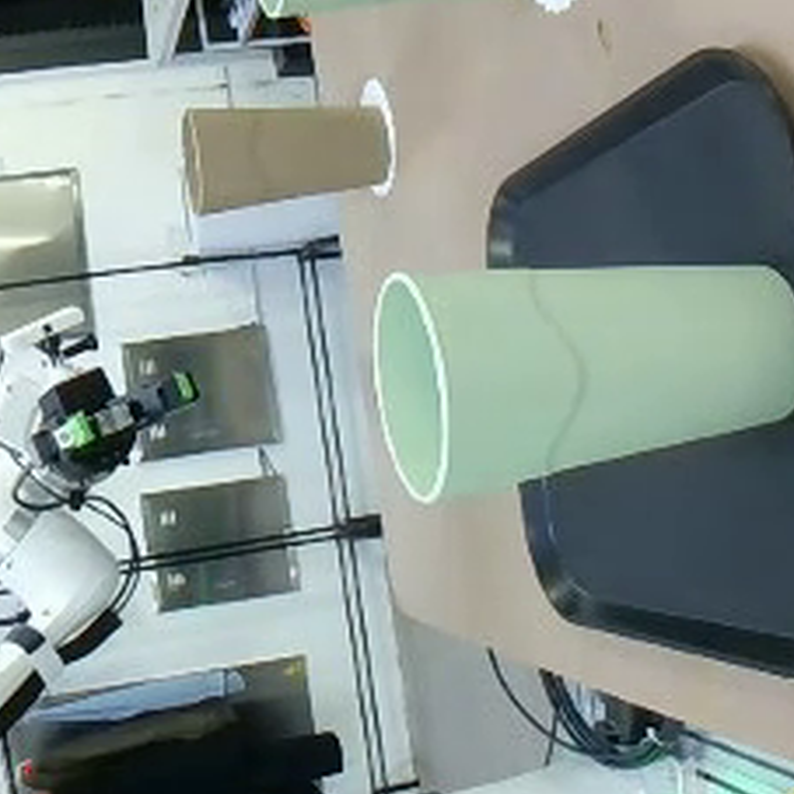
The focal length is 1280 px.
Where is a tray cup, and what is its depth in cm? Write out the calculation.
Pixel: (599, 376)
Edges: (587, 270), (595, 462)
Apparent span = sqrt((595 - 587)^2 + (462 - 270)^2) = 192 px
Real span: about 7.2 cm
Distance from the camera = focal length * real span / apparent span = 1280 * 7.2 / 192 = 48.0 cm
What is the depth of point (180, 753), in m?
3.79
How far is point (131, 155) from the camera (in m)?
4.24
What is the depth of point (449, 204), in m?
0.87
